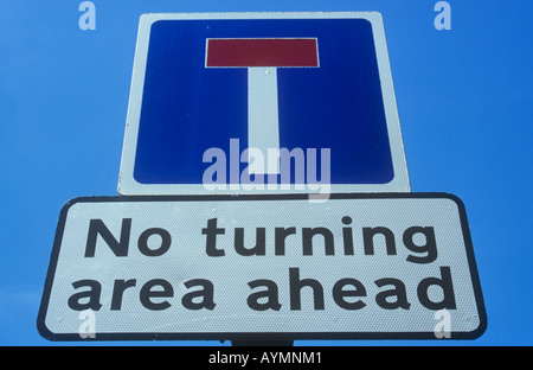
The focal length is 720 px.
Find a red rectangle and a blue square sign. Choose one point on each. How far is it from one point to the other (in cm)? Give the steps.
Red rectangle: at (262, 52), depth ≈ 142.1 cm
Blue square sign: at (261, 104), depth ≈ 133.3 cm
Offset across the image ≈ 11.2 cm
Depth offset = 142.1 − 133.3 = 8.8 cm
Total distance = √(offset across the image² + depth offset²) = √(11.2² + 8.8²) = 14.2 cm
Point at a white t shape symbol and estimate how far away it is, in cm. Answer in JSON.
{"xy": [263, 81], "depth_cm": 136.7}
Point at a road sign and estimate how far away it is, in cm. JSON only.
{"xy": [262, 268], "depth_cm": 111.1}
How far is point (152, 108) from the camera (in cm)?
134.1
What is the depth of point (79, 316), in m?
1.089
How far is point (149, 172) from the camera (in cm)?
125.9
